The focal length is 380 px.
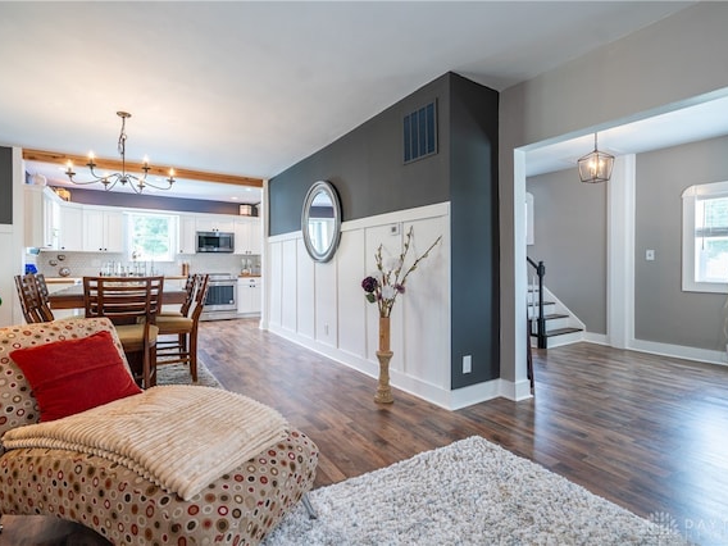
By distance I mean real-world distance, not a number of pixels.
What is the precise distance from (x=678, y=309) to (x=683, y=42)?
3439 mm

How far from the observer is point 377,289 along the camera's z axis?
3.13 metres

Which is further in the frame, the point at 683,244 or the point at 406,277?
the point at 683,244

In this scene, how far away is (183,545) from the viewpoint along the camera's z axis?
111 cm

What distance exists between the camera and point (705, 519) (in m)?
1.58

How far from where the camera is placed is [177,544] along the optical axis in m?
1.11

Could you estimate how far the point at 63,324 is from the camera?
6.22 feet

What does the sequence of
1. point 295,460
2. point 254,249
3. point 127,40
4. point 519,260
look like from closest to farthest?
point 295,460
point 127,40
point 519,260
point 254,249

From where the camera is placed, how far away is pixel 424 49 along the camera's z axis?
2598 mm

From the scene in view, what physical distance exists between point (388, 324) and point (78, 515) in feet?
7.10

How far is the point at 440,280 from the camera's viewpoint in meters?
2.99

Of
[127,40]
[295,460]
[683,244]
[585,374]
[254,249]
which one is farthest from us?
[254,249]

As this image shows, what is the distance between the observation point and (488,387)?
10.2 ft

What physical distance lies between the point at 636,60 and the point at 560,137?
613mm

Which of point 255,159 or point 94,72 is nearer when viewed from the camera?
point 94,72

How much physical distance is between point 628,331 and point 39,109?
6932 mm

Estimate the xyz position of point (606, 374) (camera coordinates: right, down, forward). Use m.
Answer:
(2.39, 1.00, 3.68)

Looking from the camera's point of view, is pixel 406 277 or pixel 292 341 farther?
pixel 292 341

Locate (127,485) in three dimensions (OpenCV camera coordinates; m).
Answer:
(-0.75, 0.67, 1.22)

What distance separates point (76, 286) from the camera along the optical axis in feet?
12.6

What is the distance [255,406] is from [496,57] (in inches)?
108

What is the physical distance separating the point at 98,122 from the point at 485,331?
430 cm

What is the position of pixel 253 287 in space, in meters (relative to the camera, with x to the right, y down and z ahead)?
(-2.33, 0.31, 8.08)
